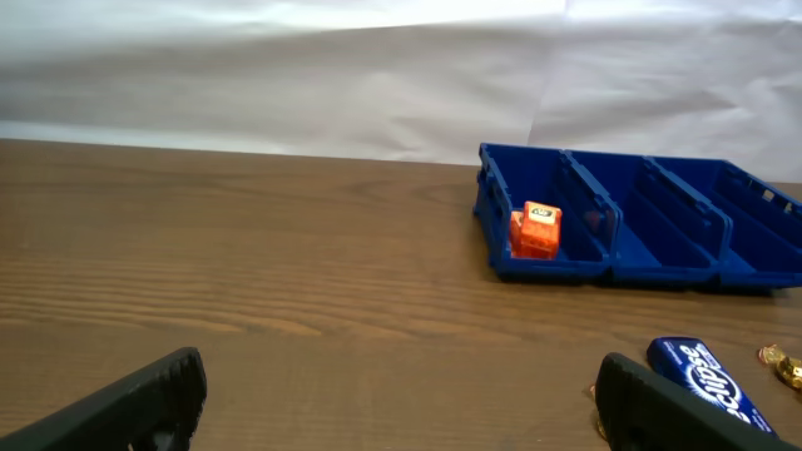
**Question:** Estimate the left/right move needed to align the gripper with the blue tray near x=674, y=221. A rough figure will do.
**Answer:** For the blue tray near x=674, y=221: 27 centimeters right.

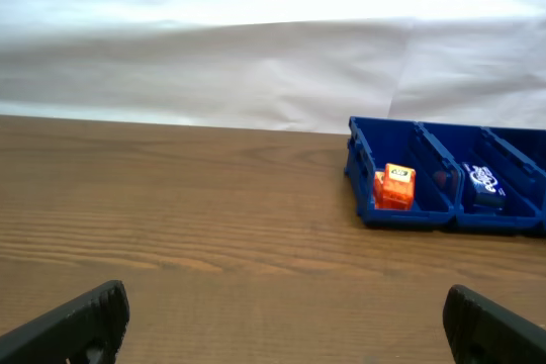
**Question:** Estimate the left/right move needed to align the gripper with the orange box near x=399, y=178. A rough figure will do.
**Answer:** For the orange box near x=399, y=178: 13 centimeters right.

